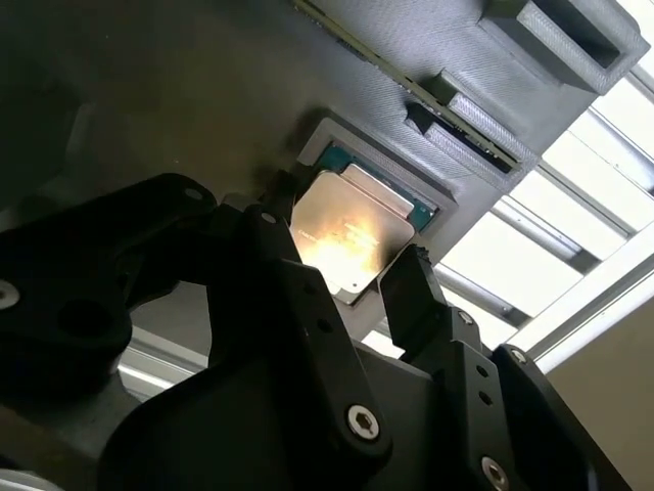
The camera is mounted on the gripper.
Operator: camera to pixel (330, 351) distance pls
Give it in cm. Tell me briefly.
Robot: 7.3 cm.
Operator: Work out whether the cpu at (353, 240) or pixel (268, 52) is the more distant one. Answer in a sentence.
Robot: It's the cpu at (353, 240).
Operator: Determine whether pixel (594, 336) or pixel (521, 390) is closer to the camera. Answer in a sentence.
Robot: The closer one is pixel (521, 390).
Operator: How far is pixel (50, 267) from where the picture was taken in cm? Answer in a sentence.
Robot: The depth is 6.7 cm.
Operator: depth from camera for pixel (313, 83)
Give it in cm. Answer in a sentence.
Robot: The camera is 13.1 cm from pixel (313, 83).
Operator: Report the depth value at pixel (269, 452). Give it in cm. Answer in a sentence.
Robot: The depth is 6.1 cm.
